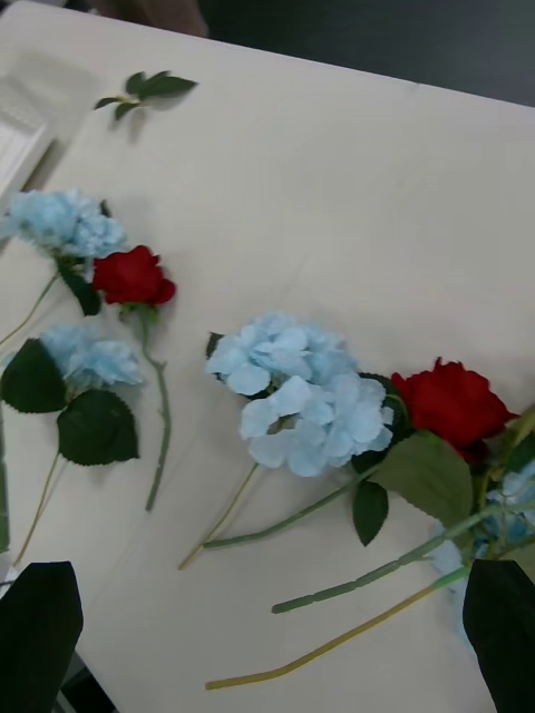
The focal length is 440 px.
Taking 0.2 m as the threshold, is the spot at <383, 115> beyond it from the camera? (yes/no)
Yes.

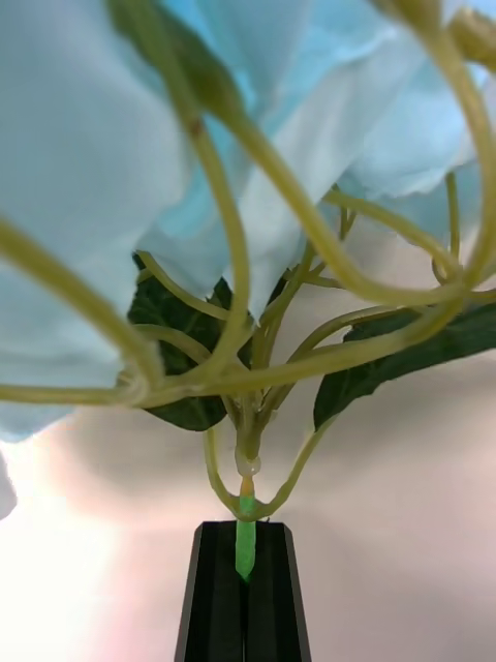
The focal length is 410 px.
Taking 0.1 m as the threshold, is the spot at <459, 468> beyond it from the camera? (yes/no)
Yes.

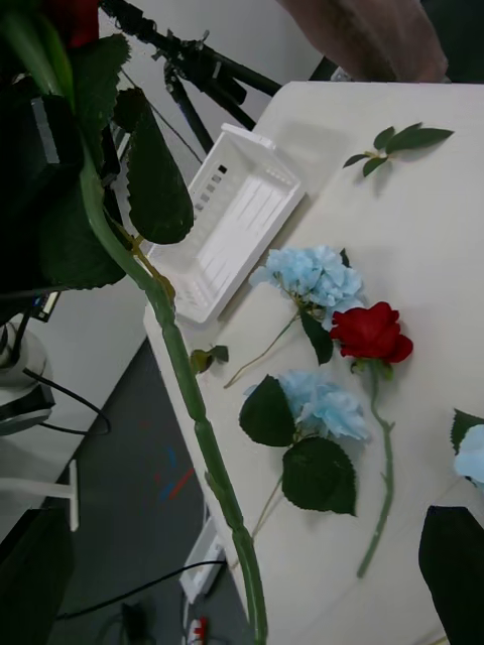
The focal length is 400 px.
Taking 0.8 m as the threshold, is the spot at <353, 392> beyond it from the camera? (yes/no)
No.

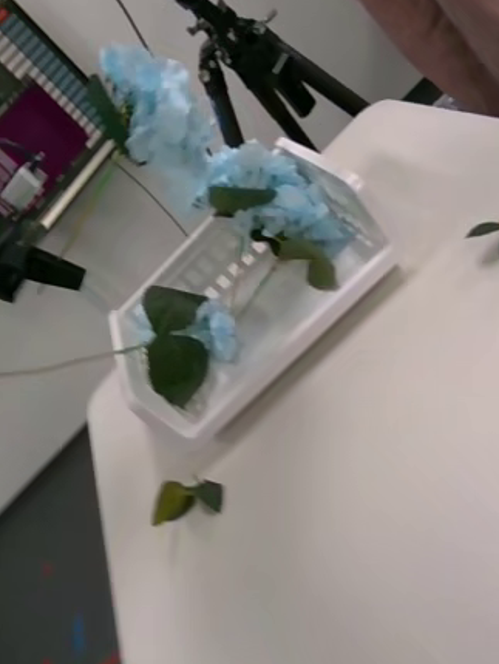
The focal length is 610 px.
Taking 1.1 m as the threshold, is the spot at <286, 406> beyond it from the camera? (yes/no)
No.

